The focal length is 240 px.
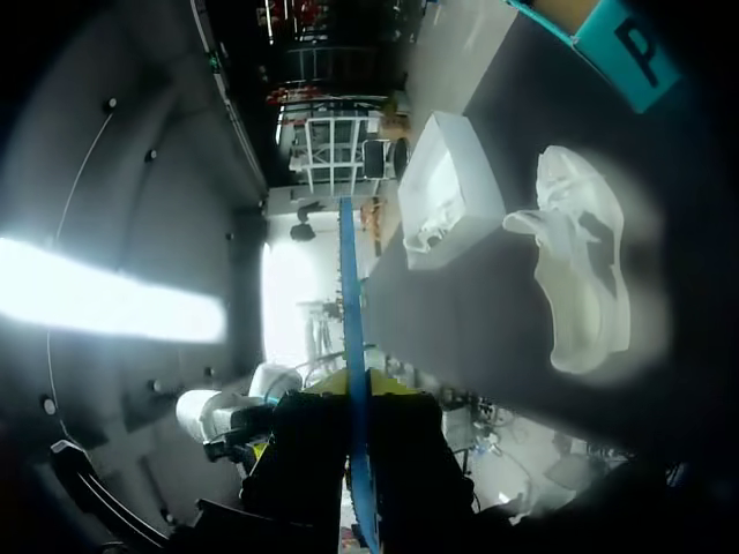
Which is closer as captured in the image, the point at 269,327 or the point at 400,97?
the point at 400,97

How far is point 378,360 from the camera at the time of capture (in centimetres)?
432.1

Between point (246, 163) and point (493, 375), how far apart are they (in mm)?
4845

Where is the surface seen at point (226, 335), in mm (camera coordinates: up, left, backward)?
(-1018, 2497, -3940)

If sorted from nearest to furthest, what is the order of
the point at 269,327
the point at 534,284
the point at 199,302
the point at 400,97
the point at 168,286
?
the point at 534,284, the point at 168,286, the point at 400,97, the point at 199,302, the point at 269,327

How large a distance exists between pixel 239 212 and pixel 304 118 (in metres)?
2.756

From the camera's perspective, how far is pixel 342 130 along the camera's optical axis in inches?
144.13

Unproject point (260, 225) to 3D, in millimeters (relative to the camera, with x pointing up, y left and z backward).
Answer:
(1181, 2208, -4890)

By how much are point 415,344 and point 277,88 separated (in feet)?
12.479

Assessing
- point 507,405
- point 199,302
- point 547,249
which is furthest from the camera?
point 199,302

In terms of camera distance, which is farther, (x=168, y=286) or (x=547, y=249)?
(x=168, y=286)

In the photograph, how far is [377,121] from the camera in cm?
284.7

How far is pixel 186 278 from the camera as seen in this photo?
2795 millimetres

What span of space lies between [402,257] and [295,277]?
156.62 inches

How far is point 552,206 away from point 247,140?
4558mm

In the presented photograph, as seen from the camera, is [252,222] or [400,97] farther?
[252,222]

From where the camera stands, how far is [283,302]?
15.507 ft

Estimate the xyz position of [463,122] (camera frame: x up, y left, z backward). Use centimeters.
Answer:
(36.7, -23.6, -44.8)

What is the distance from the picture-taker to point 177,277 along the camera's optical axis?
255.1cm

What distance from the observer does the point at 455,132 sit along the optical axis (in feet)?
1.423

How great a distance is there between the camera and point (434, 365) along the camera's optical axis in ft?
2.664

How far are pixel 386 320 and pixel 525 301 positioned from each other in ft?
4.215

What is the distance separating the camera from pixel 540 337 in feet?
1.064
